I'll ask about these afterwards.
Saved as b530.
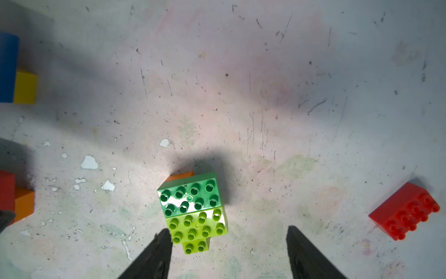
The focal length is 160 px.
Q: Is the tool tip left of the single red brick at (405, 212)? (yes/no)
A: yes
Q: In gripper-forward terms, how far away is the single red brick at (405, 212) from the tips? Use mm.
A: about 76 millimeters
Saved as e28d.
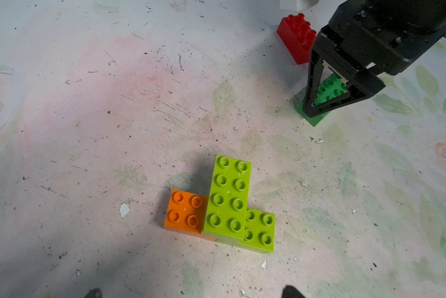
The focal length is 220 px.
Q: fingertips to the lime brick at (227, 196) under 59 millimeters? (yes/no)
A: no
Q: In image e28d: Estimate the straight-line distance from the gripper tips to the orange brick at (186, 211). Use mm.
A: about 94 millimeters
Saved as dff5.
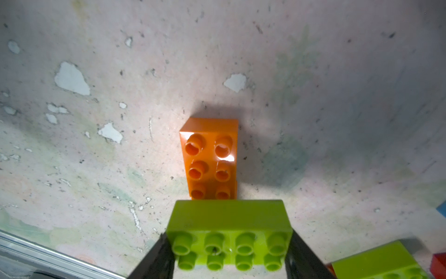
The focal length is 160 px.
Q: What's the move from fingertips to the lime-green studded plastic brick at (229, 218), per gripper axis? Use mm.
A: right 2 millimeters, up 24 millimeters, back 10 millimeters
